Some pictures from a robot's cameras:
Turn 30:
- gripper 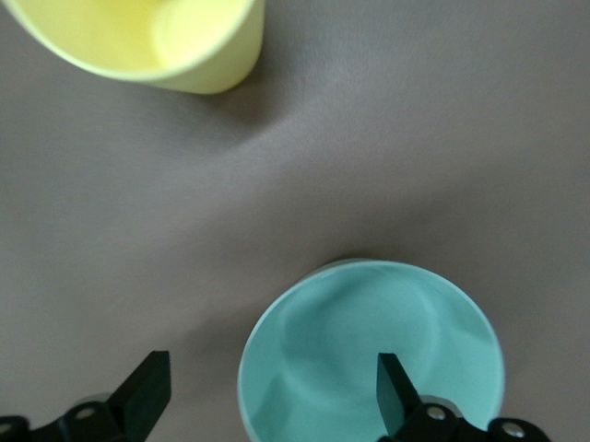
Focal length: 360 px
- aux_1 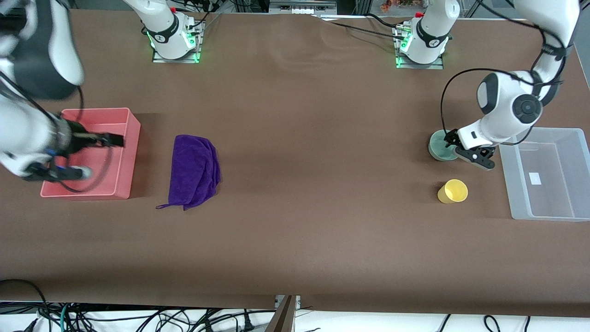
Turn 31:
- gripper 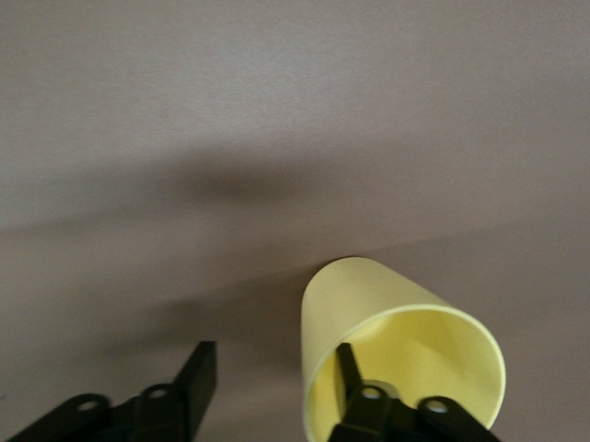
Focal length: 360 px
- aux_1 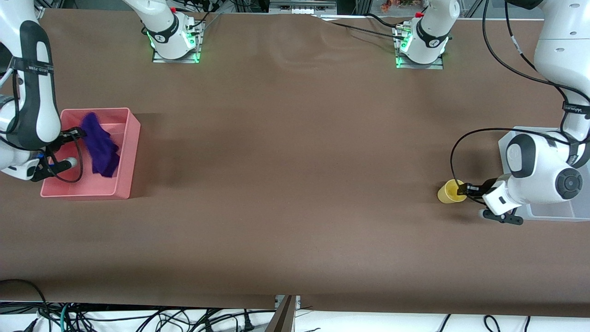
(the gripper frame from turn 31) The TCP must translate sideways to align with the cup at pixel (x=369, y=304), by 3.8 centimeters right.
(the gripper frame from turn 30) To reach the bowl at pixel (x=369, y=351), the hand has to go right.
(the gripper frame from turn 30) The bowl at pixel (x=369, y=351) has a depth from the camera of 20.1 centimeters.
